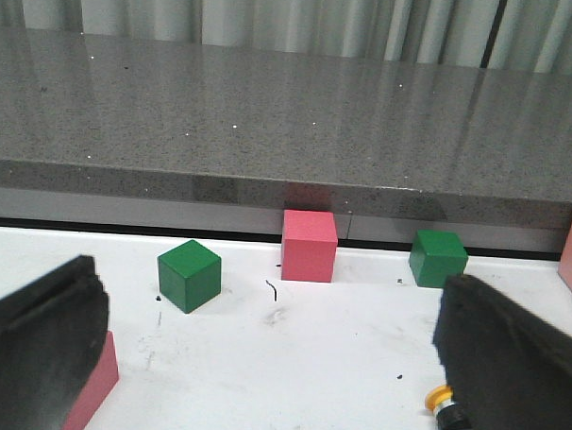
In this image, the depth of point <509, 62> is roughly 111.5 centimetres.
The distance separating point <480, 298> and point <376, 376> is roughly 38.2 centimetres.
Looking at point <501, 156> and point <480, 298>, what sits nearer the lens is point <480, 298>.
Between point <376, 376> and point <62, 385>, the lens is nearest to point <62, 385>.
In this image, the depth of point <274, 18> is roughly 106.6 centimetres.
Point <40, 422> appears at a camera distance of 8.0 centimetres.
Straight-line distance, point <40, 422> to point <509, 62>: 125.3 centimetres.
